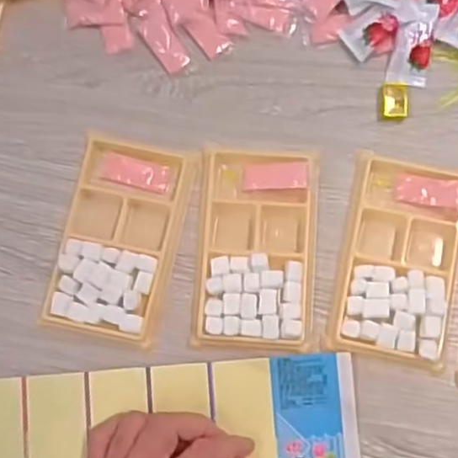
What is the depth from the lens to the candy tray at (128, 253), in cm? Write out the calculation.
Edges: (145, 145), (95, 334)
Actual size parallel to the image plane ~ 12.8 cm
Size in pixels = sqrt((145 - 95)**2 + (334 - 145)**2) = 196 px
Focal length ~ 630 px
Depth = focal length * actual size / size in pixels = 630 * 12.8 / 196 = 41.1 cm
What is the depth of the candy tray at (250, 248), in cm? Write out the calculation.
Edges: (262, 151), (249, 348)
Actual size parallel to the image plane ~ 12.9 cm
Size in pixels = sqrt((262 - 249)**2 + (348 - 151)**2) = 197 px
Depth = focal length * actual size / size in pixels = 630 * 12.9 / 197 = 41.3 cm
